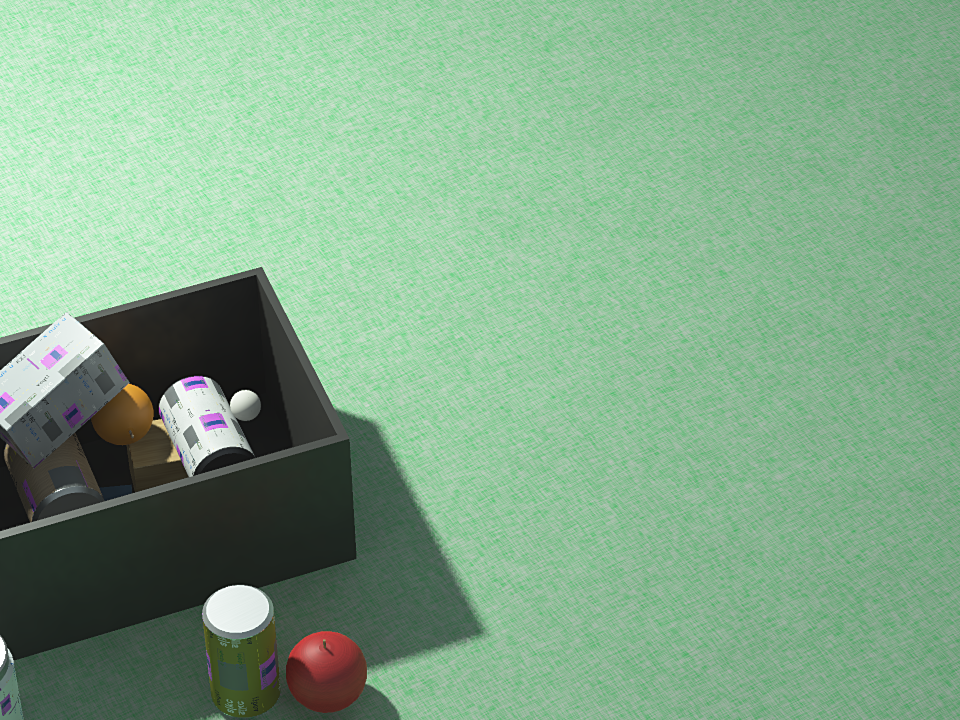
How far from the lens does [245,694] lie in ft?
9.992

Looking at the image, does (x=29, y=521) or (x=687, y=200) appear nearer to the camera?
(x=29, y=521)

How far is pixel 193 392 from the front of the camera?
10.488ft

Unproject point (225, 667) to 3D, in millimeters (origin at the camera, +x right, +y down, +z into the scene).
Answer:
(-236, 285, 3022)

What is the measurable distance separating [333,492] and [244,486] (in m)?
0.097

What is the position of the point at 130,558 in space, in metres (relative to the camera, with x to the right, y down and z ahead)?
(-0.332, 0.188, 3.096)

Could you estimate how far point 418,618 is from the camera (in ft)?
10.371

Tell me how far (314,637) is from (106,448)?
39.1 cm

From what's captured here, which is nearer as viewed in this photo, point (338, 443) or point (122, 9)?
point (338, 443)

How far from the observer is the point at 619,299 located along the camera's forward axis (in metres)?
3.479

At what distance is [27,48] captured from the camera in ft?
12.457

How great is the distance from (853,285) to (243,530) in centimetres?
76.3

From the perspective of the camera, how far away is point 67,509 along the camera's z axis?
3.147 m

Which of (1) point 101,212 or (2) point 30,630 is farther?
(1) point 101,212

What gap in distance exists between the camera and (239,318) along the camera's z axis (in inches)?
129.77

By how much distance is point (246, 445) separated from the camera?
10.347ft

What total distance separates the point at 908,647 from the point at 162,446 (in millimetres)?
759
